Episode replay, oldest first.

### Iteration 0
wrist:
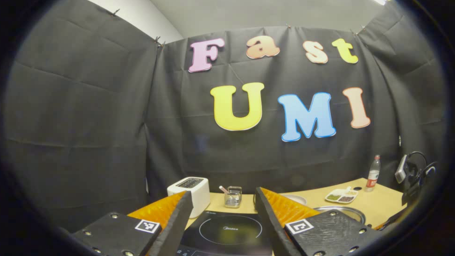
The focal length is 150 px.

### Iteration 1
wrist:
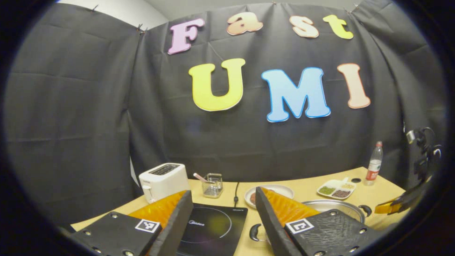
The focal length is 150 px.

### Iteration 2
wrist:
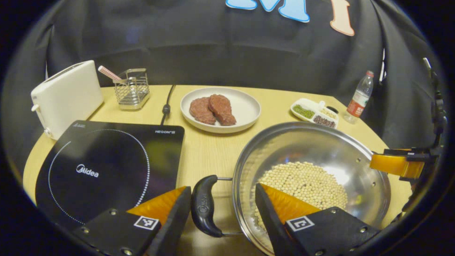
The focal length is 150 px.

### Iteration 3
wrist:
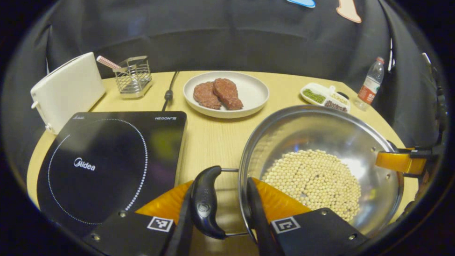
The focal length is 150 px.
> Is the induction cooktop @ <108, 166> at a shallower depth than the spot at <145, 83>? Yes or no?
yes
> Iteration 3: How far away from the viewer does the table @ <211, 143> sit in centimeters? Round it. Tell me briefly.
The camera is 26 centimeters from the table @ <211, 143>.
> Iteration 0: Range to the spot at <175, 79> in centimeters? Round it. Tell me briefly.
It's 108 centimeters away.
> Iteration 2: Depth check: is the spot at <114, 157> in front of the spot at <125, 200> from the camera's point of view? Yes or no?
no
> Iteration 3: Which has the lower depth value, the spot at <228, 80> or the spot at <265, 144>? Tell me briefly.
The spot at <265, 144> is nearer the lens.
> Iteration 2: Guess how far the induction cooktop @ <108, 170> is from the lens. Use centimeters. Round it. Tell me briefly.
About 15 centimeters.
